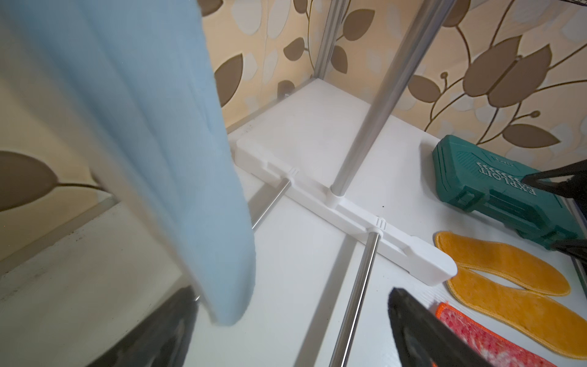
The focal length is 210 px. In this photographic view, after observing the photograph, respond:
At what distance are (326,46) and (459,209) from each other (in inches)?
22.65

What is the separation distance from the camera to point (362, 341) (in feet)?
0.81

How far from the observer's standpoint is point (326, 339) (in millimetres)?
241

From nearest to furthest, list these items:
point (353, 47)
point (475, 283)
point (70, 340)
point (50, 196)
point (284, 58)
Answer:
1. point (70, 340)
2. point (50, 196)
3. point (475, 283)
4. point (284, 58)
5. point (353, 47)

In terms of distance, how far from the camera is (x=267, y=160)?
0.34 m

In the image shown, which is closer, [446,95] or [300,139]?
[300,139]

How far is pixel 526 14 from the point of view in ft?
1.46

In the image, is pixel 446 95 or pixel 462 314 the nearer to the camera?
pixel 462 314

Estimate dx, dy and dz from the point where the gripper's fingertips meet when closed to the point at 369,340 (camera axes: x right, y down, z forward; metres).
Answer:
(0.093, 0.130, 0.154)

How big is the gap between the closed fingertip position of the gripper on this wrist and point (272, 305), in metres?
0.18

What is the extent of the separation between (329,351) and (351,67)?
721 mm

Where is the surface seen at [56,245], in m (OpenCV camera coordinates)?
(-0.285, 0.071, 0.245)

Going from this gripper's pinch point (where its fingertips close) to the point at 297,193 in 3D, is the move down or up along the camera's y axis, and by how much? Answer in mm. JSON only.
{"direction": "up", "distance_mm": 33}

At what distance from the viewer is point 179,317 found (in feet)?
0.27

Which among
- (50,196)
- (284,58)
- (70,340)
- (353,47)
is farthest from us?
(353,47)

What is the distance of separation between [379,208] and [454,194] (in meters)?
0.16

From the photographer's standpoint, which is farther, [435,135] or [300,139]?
[435,135]

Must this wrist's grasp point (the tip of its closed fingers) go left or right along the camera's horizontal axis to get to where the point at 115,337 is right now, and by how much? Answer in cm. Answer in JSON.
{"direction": "left", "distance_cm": 18.0}

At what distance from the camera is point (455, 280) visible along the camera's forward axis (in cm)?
31.5

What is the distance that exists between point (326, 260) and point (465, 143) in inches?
17.96

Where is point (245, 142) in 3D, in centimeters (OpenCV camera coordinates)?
(-8.3, -6.6, 36.0)

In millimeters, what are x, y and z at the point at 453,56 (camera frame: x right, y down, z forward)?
(425, -313, 540)

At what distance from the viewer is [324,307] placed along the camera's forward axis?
262 mm

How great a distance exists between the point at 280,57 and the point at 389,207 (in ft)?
1.38

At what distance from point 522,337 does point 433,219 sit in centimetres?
18.2

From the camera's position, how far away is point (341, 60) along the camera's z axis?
27.14 inches

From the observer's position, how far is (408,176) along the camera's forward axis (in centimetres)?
46.0
